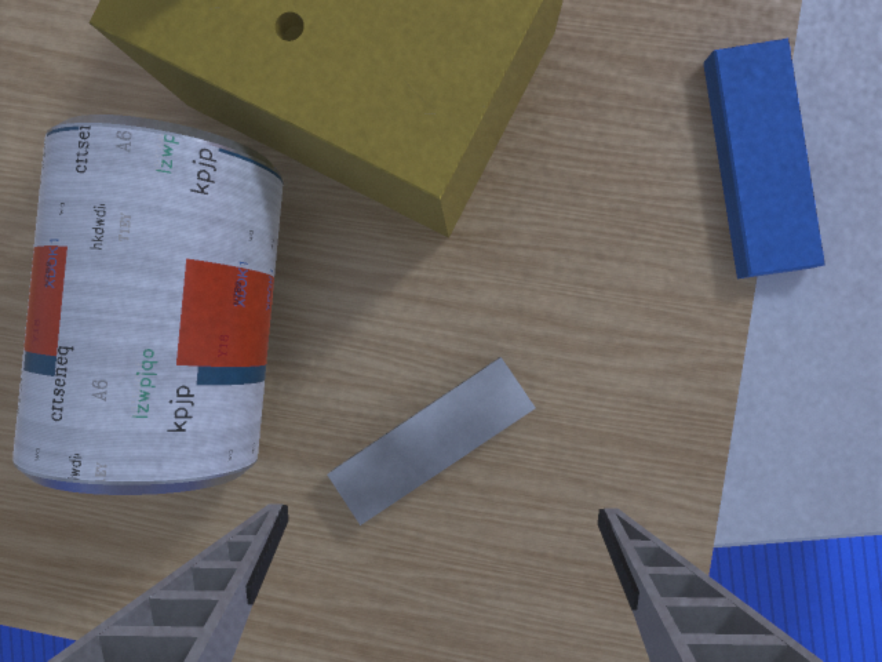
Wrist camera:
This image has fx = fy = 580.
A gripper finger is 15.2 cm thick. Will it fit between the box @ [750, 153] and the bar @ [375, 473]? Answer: No
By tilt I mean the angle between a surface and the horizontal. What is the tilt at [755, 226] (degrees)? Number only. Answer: 0
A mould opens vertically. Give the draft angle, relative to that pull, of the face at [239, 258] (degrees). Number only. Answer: 26
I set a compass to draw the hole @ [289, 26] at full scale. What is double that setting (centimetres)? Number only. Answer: 0.9
